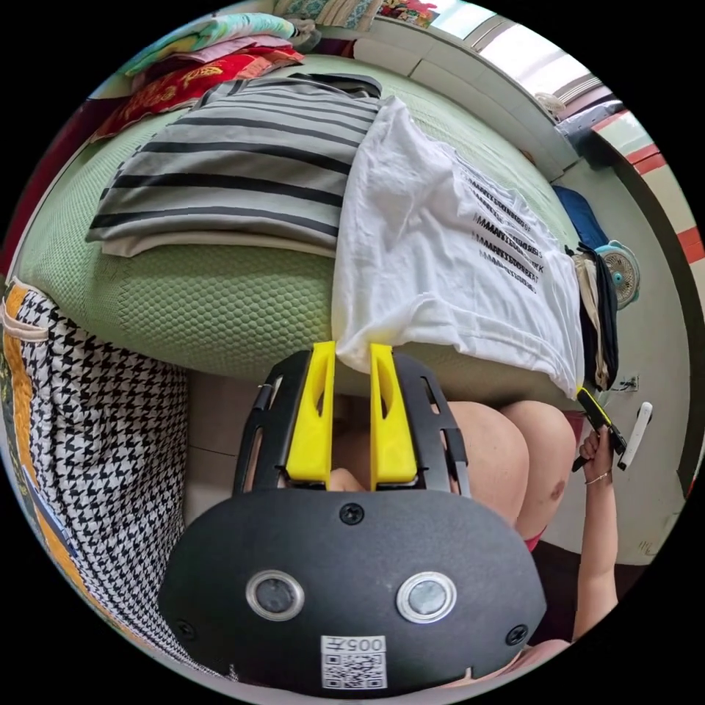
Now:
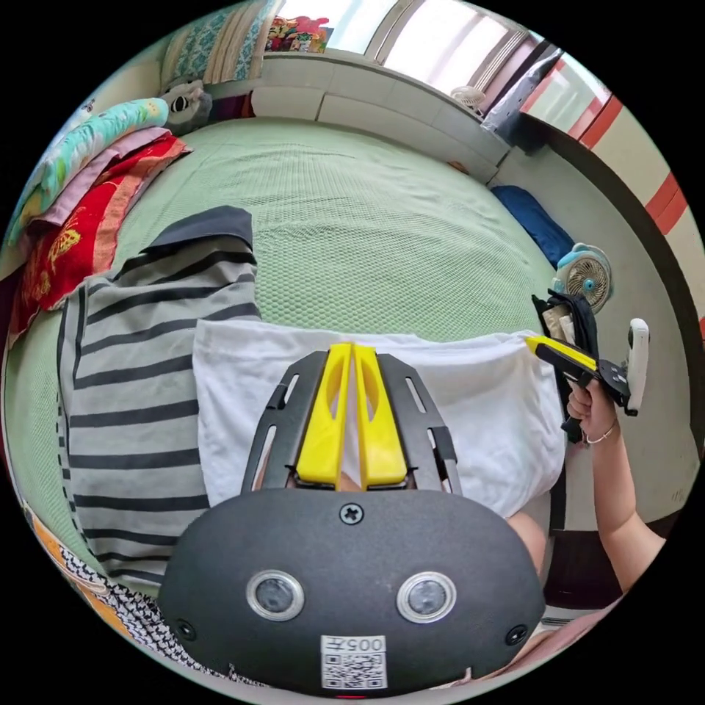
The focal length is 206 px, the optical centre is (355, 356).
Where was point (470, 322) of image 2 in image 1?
[511, 209]
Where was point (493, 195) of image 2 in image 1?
[552, 189]
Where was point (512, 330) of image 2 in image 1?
[544, 242]
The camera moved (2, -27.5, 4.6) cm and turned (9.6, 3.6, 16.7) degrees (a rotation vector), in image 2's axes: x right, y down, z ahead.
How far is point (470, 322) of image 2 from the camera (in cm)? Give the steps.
Same point in image 1: (511, 209)
Lens distortion: too large to triangulate
Depth ≈ 31.2 cm
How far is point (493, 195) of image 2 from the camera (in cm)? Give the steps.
Same point in image 1: (552, 189)
Lens distortion: too large to triangulate
Depth ≈ 94.6 cm
